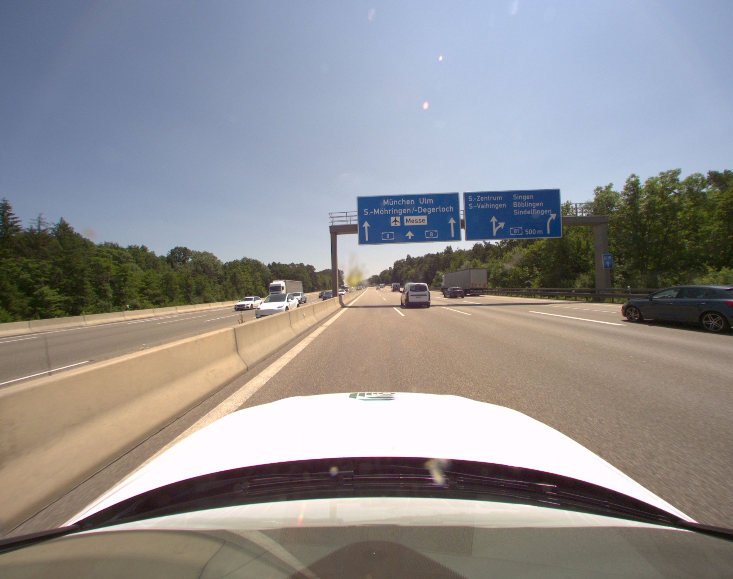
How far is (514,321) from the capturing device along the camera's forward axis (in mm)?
11295

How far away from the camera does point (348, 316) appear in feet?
48.1

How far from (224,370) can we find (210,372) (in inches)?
11.7

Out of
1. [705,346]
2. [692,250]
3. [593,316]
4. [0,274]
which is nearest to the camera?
[705,346]

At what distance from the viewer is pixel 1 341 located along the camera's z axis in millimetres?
15369

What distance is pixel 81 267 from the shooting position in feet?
155

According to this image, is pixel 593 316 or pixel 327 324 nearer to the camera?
pixel 327 324

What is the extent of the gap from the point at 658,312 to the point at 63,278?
7233 centimetres

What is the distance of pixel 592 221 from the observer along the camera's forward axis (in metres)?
24.6

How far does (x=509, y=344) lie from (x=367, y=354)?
12.0 ft

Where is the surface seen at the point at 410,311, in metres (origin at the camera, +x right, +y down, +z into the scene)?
(2.70, 1.31, 17.41)

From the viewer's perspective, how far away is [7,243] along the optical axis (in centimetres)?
4791

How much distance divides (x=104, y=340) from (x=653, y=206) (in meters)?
42.2

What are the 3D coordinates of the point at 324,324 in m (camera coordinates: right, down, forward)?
(-1.70, 1.42, 11.64)

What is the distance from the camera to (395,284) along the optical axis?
7839cm

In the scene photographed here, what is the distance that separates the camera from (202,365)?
4217mm

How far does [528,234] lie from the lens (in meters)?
24.4

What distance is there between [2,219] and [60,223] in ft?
29.0

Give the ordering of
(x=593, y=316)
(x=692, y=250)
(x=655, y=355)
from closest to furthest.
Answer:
(x=655, y=355) → (x=593, y=316) → (x=692, y=250)

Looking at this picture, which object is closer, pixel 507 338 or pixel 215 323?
pixel 507 338

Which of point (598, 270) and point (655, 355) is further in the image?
point (598, 270)

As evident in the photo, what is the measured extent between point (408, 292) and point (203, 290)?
7147 centimetres

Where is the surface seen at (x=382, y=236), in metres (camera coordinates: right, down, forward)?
(1.43, -4.54, 24.56)
